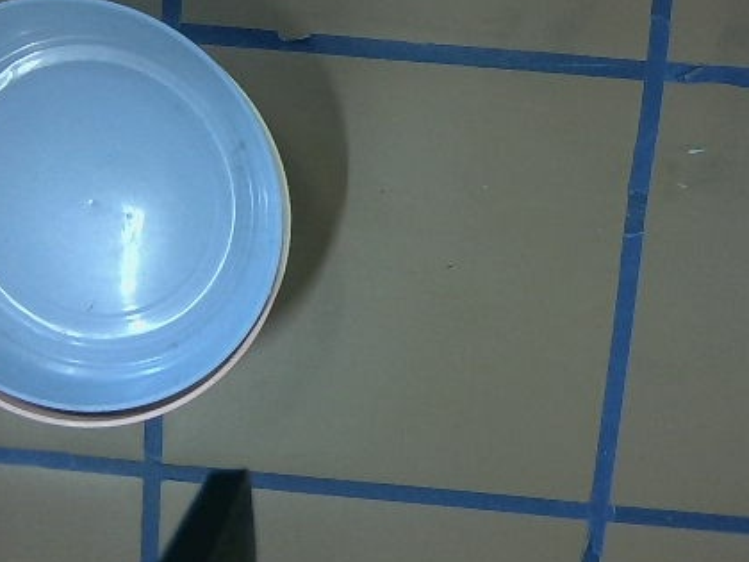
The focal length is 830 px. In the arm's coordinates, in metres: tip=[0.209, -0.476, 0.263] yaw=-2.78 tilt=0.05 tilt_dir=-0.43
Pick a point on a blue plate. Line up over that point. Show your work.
Blue plate: pixel (81, 195)
Where the gripper would land: (480, 254)
Gap right in the picture ≈ -0.207 m
Gap up in the picture ≈ 0.035 m
Picture right, in the arm's axes = (cos(yaw), sin(yaw)) = (cos(-2.78), sin(-2.78)) = (-0.935, -0.354)
Picture up, in the arm's axes = (-sin(yaw), cos(yaw)) = (0.354, -0.935)
Move = gap right · picture right + gap up · picture up = -0.207 · (-0.935, -0.354) + 0.035 · (0.354, -0.935) = (0.206, 0.041) m
Target = tip + move = (0.209, -0.476) + (0.206, 0.041) = (0.415, -0.435) m
Length of the move = √(0.206² + 0.041²) = 0.210 m
Lined up to begin with (within 0.02 m)? 0.210 ≥ 0.02, so no
